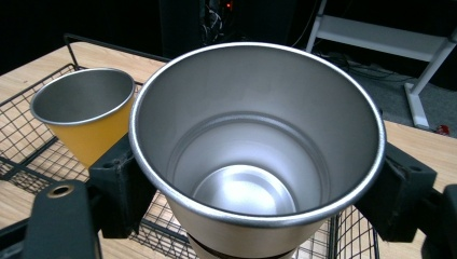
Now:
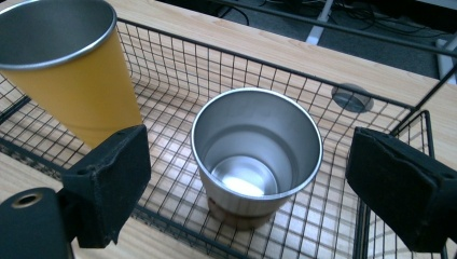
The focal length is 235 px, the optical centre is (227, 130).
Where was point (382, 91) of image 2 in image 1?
hidden
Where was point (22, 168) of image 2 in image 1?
hidden
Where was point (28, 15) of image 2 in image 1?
[67, 85]
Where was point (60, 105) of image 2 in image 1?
[88, 150]
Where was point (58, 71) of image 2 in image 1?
[93, 126]
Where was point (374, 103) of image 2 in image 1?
hidden
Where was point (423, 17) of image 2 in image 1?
[390, 65]
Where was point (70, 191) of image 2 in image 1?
on the gripper
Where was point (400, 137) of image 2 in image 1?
hidden
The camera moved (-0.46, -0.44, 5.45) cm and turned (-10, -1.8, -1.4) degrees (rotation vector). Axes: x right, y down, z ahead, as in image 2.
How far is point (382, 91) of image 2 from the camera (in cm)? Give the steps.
In image 1: hidden, so can't triangulate
Depth ≈ 29.0 cm
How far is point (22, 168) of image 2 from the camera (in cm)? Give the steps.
In image 1: hidden, so can't triangulate
Depth ≈ 21.4 cm
